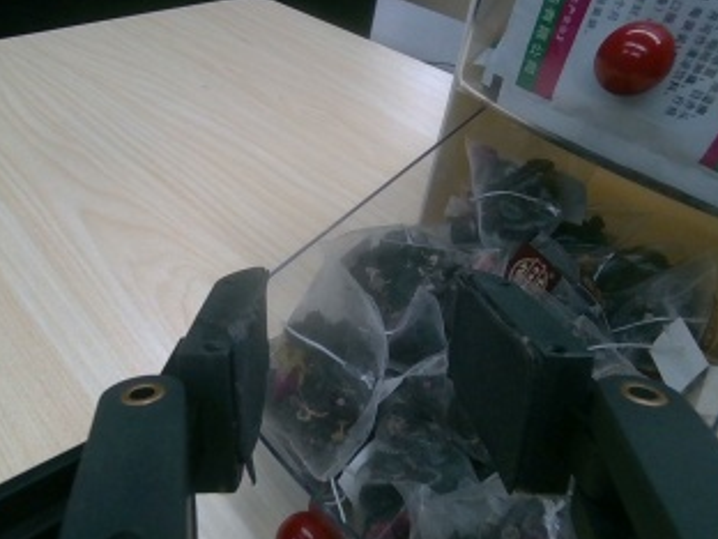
How far back is the spot at pixel <251, 157> relative to the spot at pixel <551, 445>, as seen by the camera? Answer in a sentence. My estimate is 25.3 centimetres.
Which has the larger depth value, the spot at pixel <498, 21> or the spot at pixel <392, 468>? Tell me briefly. Farther: the spot at pixel <498, 21>
What's the difference between how far the spot at pixel <599, 353> is and how far the spot at pixel <673, 487> is from the camera? Tell me briefly. Close to 11.1 centimetres.
Looking at this photo, what's the depth of the spot at pixel <203, 381>? Answer in a sentence. That's 7.1 centimetres.
